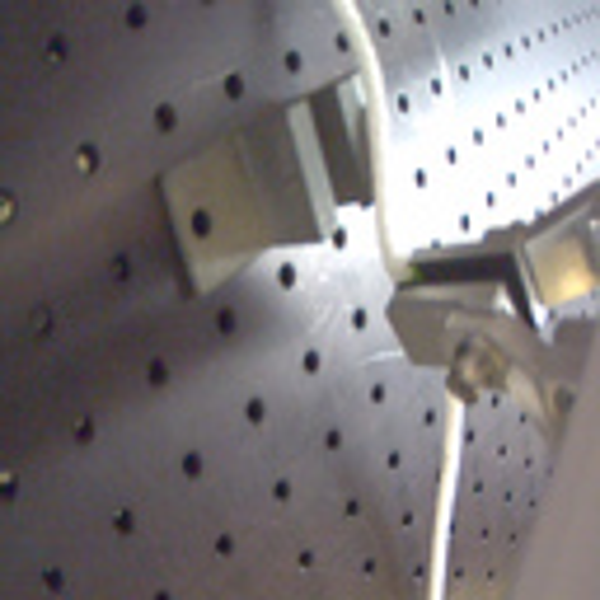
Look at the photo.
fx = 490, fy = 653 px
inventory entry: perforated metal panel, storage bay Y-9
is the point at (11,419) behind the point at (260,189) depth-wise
No.
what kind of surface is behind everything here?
a metal panel full of holes
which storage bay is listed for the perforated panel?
bay Y-9
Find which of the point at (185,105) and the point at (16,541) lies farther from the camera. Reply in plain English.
The farther one is the point at (185,105).
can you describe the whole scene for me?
a grey metal surface covered in rows of small round holes fills most of the view, with a bright glare toward the upper right. an angular metal bracket sits on it near the middle, and a pale cable runs down past it to another metal assembly on the right. the picture is a bit blurry.
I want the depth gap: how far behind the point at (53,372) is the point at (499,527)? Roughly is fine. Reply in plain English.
by 13 centimeters
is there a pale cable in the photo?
yes, there is
